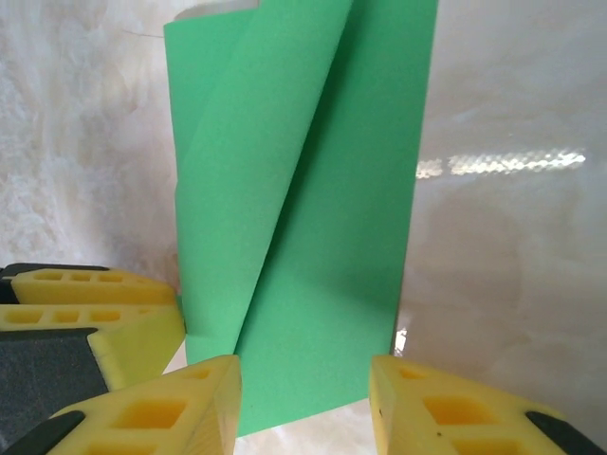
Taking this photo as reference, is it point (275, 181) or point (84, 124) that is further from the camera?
point (84, 124)

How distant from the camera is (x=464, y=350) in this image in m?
0.086

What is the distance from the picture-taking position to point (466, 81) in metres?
0.073

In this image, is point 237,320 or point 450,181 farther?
point 237,320

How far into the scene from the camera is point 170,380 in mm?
75

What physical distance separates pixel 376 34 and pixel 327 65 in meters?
0.013

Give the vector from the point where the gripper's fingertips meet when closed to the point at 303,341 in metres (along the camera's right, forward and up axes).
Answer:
(-0.001, 0.025, 0.000)

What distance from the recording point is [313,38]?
0.090m

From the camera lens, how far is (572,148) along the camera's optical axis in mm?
65

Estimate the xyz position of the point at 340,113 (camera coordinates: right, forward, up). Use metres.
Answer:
(0.009, 0.091, 0.029)

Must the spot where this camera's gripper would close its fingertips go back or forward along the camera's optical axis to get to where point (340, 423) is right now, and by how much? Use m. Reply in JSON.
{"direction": "forward", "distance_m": 0.025}

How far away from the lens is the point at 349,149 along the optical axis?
93mm

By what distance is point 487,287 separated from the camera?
0.079 m

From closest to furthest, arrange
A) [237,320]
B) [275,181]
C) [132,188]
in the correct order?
[275,181] → [237,320] → [132,188]

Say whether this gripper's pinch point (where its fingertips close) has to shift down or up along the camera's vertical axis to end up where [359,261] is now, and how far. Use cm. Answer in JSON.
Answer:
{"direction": "up", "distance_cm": 2.8}

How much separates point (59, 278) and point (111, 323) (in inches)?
1.94

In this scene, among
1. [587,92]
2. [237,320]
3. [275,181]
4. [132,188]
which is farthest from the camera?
[132,188]

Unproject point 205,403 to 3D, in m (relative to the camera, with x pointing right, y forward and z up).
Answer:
(-0.018, 0.066, -0.031)

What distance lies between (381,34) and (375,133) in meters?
0.021

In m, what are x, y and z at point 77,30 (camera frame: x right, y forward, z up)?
(-0.108, 0.177, 0.096)

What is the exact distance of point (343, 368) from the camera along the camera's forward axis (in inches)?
4.35

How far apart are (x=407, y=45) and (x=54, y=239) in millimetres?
292

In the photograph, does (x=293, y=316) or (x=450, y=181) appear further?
(x=293, y=316)

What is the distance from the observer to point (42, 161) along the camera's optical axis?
25.6 centimetres

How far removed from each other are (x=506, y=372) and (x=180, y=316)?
0.122 metres

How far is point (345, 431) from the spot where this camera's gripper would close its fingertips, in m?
0.039

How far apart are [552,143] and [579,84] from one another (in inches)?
0.39
